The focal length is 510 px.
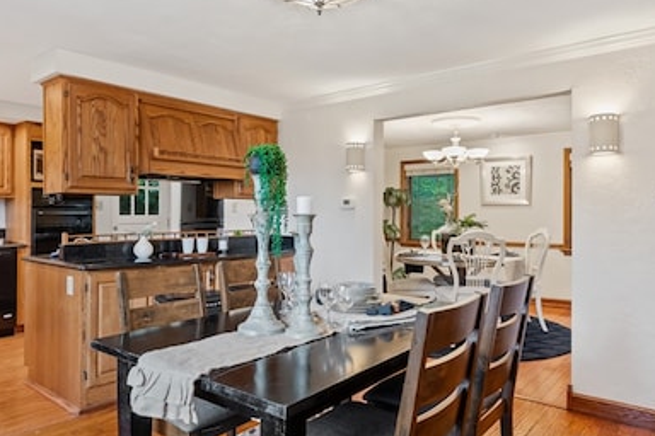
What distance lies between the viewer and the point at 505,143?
6.77 meters

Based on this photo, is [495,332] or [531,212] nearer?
[495,332]

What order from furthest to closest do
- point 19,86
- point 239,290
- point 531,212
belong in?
point 531,212 → point 19,86 → point 239,290

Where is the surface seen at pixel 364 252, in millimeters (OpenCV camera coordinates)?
(304, 287, 4215)

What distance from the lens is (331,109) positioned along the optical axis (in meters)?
4.40

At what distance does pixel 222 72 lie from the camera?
12.3 feet

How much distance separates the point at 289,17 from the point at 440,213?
5119mm

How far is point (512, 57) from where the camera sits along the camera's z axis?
3287mm

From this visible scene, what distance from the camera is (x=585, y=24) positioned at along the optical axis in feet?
9.03

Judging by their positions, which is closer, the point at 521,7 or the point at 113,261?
the point at 521,7

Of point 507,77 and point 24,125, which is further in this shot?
point 24,125

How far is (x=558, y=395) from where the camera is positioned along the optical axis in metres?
3.34

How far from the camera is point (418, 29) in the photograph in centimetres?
285

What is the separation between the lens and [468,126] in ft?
19.4

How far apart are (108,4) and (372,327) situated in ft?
6.71

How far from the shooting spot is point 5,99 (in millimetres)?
4724

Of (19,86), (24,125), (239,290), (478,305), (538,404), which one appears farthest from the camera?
(24,125)

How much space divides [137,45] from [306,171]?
1.87m

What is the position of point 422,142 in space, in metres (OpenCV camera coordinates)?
(1.35, -1.08, 7.24)

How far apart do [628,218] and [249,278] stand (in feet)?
7.12

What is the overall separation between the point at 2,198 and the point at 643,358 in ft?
18.9

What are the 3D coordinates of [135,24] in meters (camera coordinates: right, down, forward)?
(-1.07, -1.08, 2.81)

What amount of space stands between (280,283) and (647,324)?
7.12 ft
